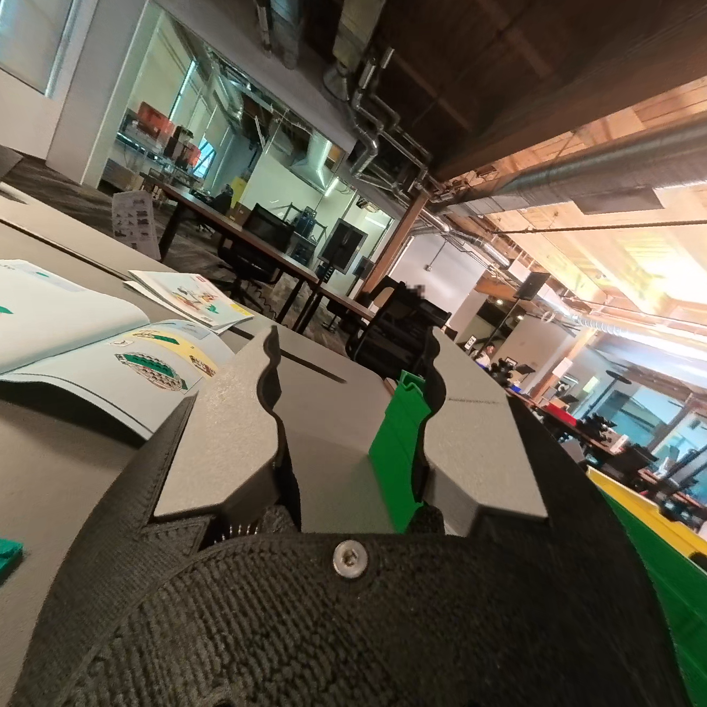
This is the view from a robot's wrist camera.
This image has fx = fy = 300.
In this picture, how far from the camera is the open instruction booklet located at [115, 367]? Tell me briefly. About 19.9 cm.
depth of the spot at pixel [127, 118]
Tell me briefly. It's 427.6 cm away.
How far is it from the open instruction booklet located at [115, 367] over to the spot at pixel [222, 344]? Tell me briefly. Best guess: 13.2 cm.
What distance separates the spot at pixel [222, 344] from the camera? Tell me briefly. It's roughly 32.9 cm from the lens.
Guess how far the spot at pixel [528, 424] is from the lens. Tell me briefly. About 8.1 cm.
